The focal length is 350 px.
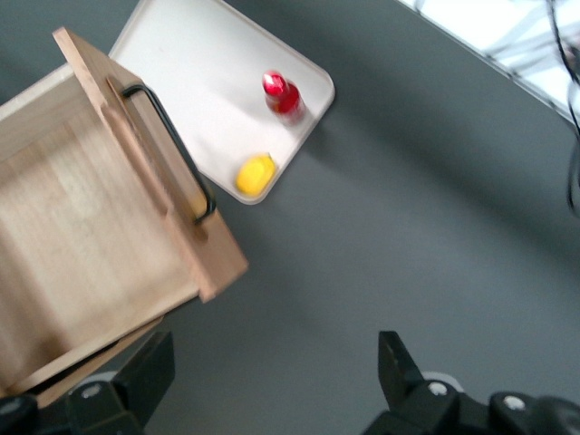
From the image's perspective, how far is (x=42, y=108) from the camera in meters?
0.363

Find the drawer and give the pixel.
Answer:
[81, 236]

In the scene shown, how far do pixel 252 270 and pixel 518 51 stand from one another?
0.601 m

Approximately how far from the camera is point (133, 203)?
40.2 cm

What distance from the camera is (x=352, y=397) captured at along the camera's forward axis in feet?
2.181

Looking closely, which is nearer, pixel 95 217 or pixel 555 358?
pixel 95 217

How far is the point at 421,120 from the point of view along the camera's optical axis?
0.609 metres

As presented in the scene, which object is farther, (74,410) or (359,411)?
(359,411)

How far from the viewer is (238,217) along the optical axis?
0.654 m

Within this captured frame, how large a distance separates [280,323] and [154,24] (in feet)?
1.977

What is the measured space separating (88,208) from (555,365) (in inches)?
31.34

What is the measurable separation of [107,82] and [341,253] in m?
0.458

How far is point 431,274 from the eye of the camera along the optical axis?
0.631 m

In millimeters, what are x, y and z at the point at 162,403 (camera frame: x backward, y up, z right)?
(-701, -377, -266)

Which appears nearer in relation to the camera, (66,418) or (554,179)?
(66,418)

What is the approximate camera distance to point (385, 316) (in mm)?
645

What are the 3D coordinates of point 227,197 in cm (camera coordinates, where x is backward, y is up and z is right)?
(-65.2, 3.9, -12.3)

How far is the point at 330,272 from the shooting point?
64.7cm
